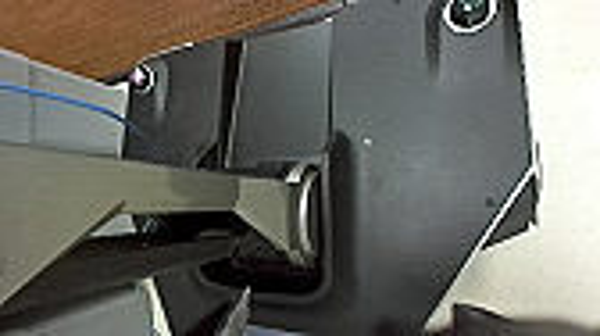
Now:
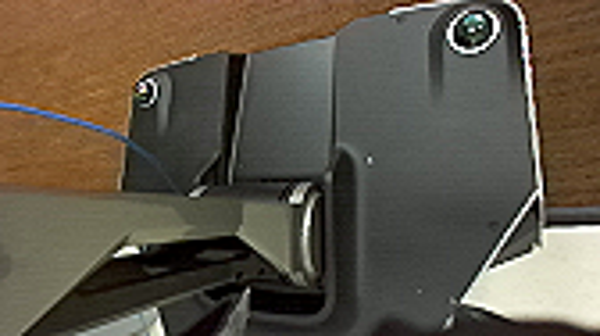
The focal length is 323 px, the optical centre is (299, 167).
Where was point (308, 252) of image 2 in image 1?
[305, 230]
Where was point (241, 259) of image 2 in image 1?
[237, 234]
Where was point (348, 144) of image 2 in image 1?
[345, 127]
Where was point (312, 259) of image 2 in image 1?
[309, 237]
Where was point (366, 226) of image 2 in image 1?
[363, 207]
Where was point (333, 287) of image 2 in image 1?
[330, 267]
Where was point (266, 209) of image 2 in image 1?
[262, 187]
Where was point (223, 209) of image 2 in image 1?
[219, 185]
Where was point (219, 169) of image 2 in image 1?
[217, 153]
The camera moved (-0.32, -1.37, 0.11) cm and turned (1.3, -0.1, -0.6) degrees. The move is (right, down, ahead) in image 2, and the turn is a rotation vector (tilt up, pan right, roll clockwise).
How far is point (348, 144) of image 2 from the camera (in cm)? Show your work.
In image 1: (345, 127)
Lens distortion: small
Without the rotation = (345, 127) rotated by (-1.3, 0.1, 0.6) degrees = (346, 135)
Disparity in y = 135 - 144 = -9 px, too small to triangulate
Estimated depth ≈ 43.2 cm
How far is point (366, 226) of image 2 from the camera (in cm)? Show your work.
In image 1: (363, 207)
Lens distortion: small
Without the rotation = (363, 207) rotated by (-1.3, 0.1, 0.6) degrees = (363, 215)
Disparity in y = 215 - 226 = -11 px
Pixels from centre = 215 - 167 = 48 px
Depth = (focal length · move down - pixels from centre · move ahead) / disparity = (323 · (-1.37) - 48 · 0.11) / (-11) = (-442.51 - 5.28) / (-11) = -447.79 / (-11) = 40.7 cm
